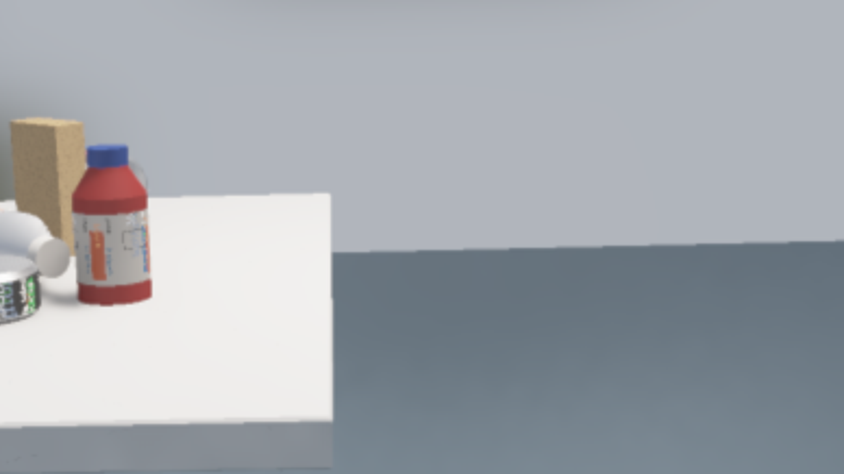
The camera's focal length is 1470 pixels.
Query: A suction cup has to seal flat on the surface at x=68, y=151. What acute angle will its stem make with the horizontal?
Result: About 0 degrees
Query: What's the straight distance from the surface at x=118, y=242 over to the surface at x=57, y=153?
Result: About 19.3 cm
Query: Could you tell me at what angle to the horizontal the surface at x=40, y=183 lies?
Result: About 90 degrees
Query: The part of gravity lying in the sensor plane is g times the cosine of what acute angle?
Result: About 11 degrees
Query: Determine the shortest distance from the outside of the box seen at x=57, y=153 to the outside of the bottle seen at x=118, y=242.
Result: About 13.4 cm
